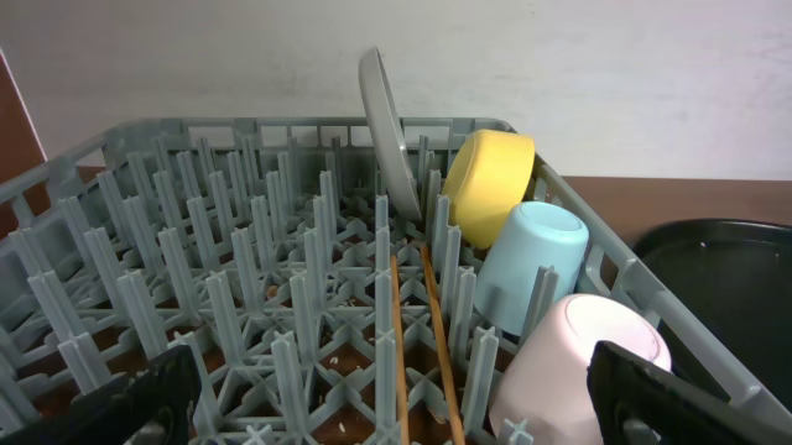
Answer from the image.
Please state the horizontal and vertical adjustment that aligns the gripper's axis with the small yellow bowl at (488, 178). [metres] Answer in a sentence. To line the gripper up with the small yellow bowl at (488, 178) in its own frame, it should move 0.077 m to the right and 0.044 m down.
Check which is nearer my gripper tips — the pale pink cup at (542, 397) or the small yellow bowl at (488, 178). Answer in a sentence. The pale pink cup is the nearer one.
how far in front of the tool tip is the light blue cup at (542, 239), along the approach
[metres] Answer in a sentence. The light blue cup at (542, 239) is 0.171 m ahead.
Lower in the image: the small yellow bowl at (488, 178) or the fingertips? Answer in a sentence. The fingertips are lower in the image.
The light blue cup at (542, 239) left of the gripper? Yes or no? No
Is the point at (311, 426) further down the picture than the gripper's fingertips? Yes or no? Yes.
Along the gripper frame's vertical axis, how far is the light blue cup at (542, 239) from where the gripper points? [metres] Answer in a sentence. For the arm to point straight at the light blue cup at (542, 239), its up/down shift in gripper coordinates is 0.058 m down.
